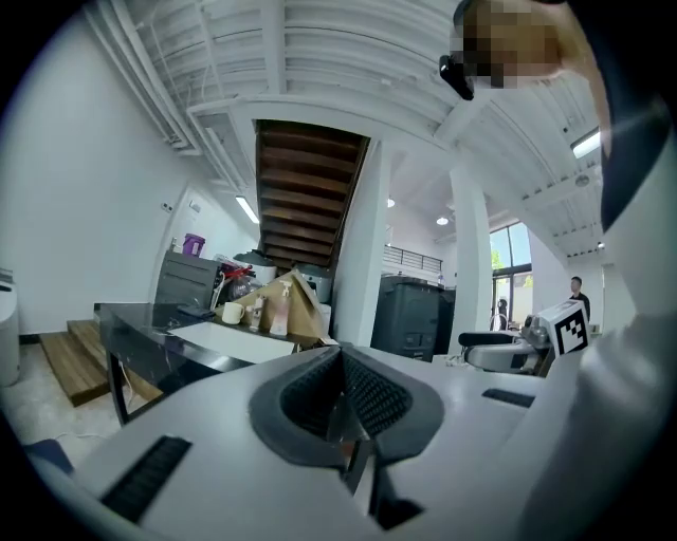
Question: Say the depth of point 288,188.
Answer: 199 centimetres

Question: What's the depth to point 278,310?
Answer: 72 centimetres

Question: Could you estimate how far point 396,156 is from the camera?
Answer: 244 centimetres

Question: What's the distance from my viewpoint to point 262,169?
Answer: 176 centimetres

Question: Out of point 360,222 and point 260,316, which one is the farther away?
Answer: point 360,222

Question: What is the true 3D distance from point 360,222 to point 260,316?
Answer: 141 centimetres

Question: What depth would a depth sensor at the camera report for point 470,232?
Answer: 118 centimetres

